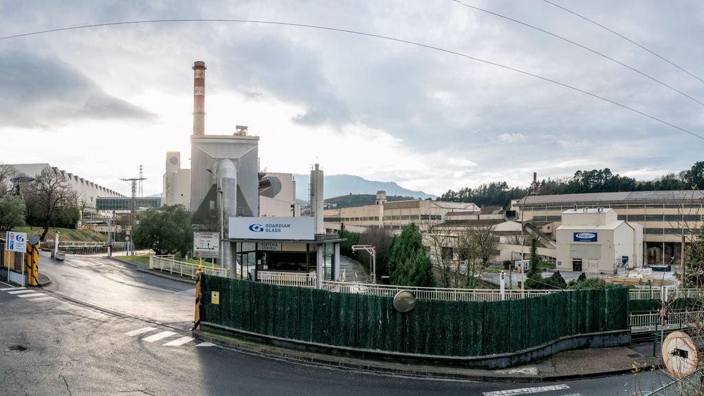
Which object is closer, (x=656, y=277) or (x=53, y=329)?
(x=53, y=329)

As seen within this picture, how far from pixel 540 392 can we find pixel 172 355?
9.76 meters

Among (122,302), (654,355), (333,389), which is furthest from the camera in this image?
(122,302)

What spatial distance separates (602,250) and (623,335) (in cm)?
5032

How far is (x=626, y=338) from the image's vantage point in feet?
52.5

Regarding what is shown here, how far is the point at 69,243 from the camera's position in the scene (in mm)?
51125

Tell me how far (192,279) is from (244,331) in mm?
16988

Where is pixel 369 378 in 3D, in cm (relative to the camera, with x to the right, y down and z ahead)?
(46, 469, 1119)

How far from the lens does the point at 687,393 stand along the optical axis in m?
5.46

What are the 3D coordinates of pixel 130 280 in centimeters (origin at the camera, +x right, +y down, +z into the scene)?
(-1352, 501, 2627)

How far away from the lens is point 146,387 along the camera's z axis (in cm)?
956

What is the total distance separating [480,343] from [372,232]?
5726 centimetres

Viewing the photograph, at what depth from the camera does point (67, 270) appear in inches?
1073

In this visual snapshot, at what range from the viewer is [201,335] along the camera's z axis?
45.7 feet

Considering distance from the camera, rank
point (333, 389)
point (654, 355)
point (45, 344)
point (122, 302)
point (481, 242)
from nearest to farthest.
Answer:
point (333, 389)
point (45, 344)
point (654, 355)
point (122, 302)
point (481, 242)

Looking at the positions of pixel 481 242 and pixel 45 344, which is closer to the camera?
pixel 45 344

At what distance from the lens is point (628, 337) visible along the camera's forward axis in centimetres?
1605

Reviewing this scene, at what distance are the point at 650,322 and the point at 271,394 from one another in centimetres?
1590

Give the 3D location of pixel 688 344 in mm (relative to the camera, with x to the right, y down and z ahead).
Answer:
(4853, 2107, 6211)

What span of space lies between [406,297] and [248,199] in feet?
174

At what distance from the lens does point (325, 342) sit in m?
12.8

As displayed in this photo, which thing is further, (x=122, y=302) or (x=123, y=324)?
(x=122, y=302)

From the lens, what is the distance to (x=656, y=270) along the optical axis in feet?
197
